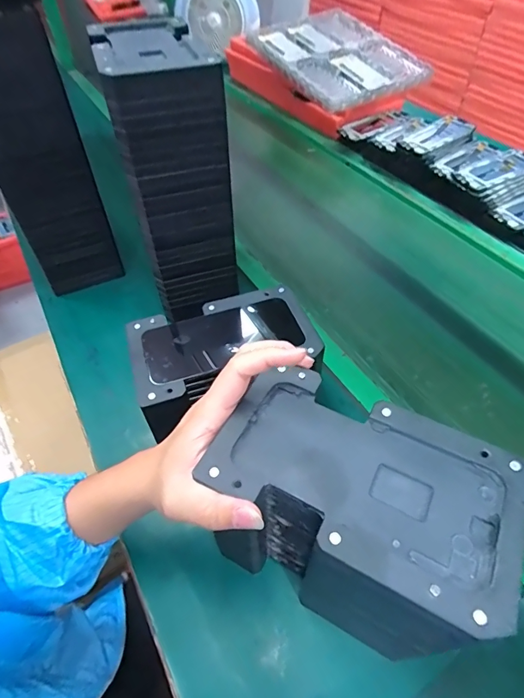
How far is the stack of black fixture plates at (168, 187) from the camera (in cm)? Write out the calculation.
Edge pixels: (145, 19), (224, 298)
True size ~ 37.7 cm
Size in the image = sqrt((224 - 145)**2 + (298 - 19)**2) = 290 px
Focal length ~ 400 px
Depth = focal length * true size / size in the image = 400 * 37.7 / 290 = 52.0 cm
